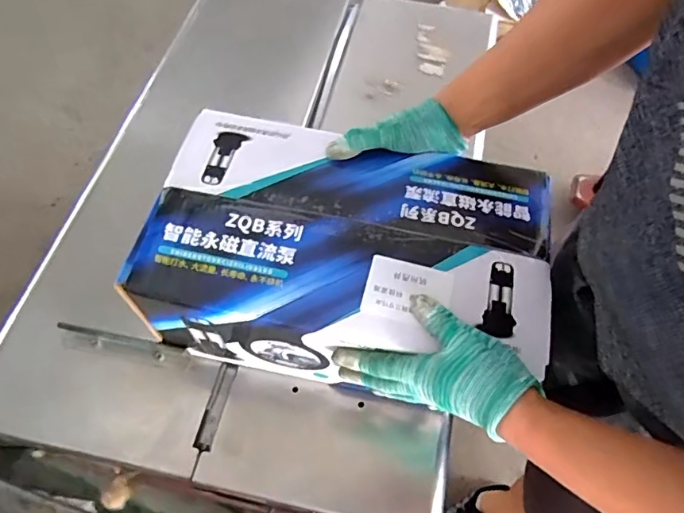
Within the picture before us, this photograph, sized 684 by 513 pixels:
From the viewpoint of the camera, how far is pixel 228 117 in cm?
58.1

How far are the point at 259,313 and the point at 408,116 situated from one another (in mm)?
254

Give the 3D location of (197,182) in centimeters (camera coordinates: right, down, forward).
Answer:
(-14.7, -7.5, 53.3)

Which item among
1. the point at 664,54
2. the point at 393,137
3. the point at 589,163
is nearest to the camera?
the point at 664,54

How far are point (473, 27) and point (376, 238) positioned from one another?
0.625 m

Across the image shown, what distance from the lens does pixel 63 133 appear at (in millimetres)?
1701

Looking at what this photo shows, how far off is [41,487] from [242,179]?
1.020 metres

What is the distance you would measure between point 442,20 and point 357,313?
0.701 meters

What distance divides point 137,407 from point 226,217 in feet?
0.820

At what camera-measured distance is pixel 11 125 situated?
5.310 feet

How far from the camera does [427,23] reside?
0.939 metres

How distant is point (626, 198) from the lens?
0.346m

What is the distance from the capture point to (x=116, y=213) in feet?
2.542

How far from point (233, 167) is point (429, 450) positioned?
0.453 metres

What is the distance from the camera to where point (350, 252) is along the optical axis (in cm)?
49.9

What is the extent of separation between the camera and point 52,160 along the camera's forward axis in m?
1.700

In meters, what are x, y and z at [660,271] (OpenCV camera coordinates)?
(0.183, 0.008, 0.293)

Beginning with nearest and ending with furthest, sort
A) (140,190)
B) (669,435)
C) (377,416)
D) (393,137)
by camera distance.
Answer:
(669,435) → (393,137) → (377,416) → (140,190)

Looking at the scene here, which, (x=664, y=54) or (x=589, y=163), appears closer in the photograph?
(x=664, y=54)

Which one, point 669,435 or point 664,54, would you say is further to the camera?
point 669,435

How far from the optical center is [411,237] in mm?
510

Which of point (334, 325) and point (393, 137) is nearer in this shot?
point (334, 325)

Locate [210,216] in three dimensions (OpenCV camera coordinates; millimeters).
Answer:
(-129, -39, 515)
